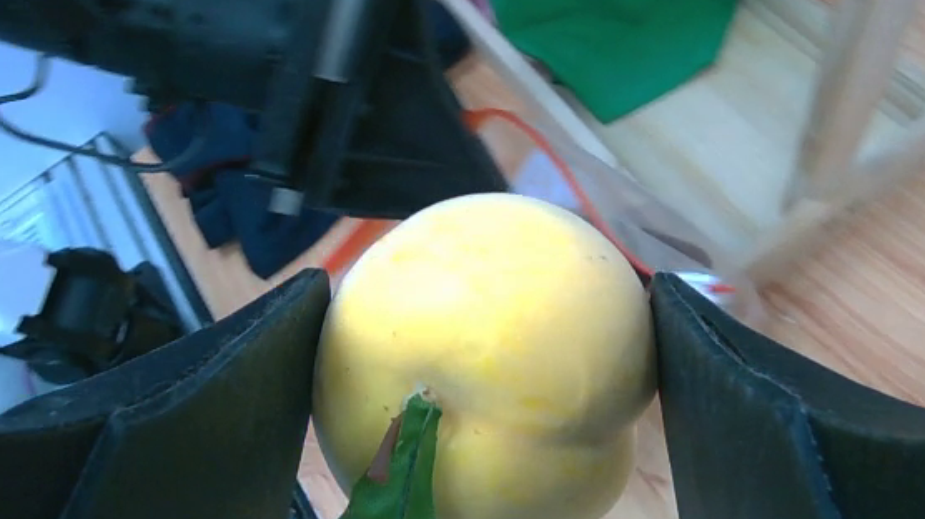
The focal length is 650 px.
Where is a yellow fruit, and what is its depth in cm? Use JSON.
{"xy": [494, 303], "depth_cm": 11.8}
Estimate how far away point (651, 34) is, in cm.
59.5
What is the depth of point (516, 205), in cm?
14.0
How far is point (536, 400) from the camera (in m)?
0.113
